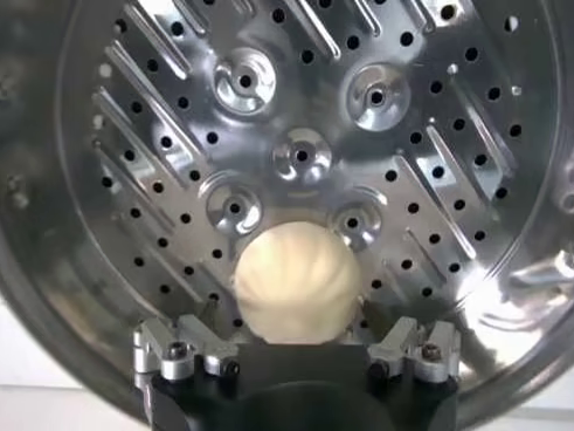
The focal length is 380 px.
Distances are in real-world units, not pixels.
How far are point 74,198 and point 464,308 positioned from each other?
0.822ft

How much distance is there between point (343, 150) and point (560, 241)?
0.411 feet

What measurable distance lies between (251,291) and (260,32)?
0.478 ft

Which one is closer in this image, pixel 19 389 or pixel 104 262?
pixel 104 262

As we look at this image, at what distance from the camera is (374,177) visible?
223 mm

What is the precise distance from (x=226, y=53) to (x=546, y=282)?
0.209m

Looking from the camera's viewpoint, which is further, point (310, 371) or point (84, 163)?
point (84, 163)

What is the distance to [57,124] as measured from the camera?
0.208 metres

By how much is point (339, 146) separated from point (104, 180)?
142 mm

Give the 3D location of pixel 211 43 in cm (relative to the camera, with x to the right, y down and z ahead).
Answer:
(-4.0, -9.0, 20.1)

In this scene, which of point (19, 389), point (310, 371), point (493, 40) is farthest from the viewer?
point (19, 389)

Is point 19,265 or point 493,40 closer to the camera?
point 19,265

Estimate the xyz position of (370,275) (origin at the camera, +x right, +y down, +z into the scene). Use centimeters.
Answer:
(5.2, 3.8, 24.4)

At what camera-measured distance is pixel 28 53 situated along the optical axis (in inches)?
6.92

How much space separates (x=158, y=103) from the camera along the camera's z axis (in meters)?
0.211

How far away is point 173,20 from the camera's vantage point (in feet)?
0.648

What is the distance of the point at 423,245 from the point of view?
0.237 m

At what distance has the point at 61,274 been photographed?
20.2cm

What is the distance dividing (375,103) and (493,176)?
8.1cm

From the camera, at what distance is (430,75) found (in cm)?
20.5

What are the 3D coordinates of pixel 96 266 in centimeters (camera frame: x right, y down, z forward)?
(-11.9, 3.2, 23.2)

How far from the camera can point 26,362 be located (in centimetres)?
44.0

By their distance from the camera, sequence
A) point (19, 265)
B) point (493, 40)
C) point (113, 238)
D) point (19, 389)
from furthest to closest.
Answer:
point (19, 389) → point (113, 238) → point (493, 40) → point (19, 265)
